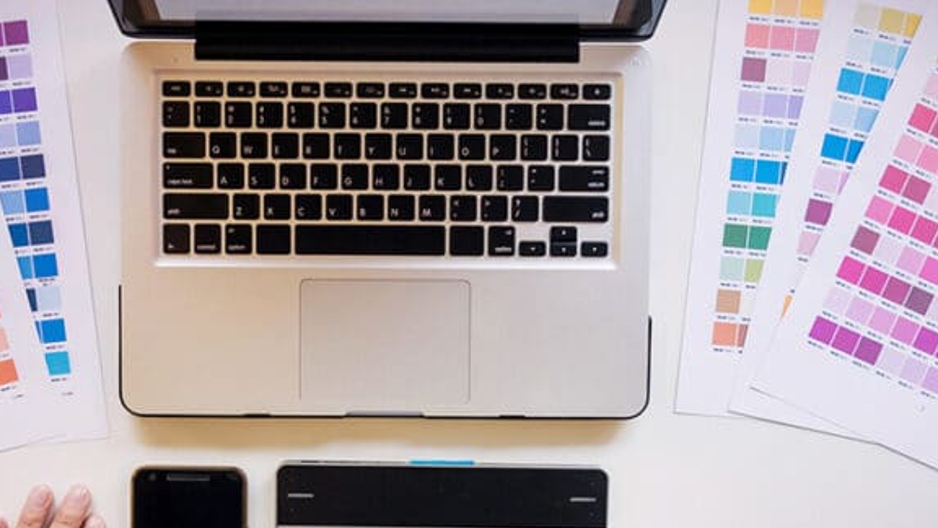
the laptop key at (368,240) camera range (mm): 719
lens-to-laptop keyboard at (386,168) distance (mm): 721
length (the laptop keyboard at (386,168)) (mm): 274
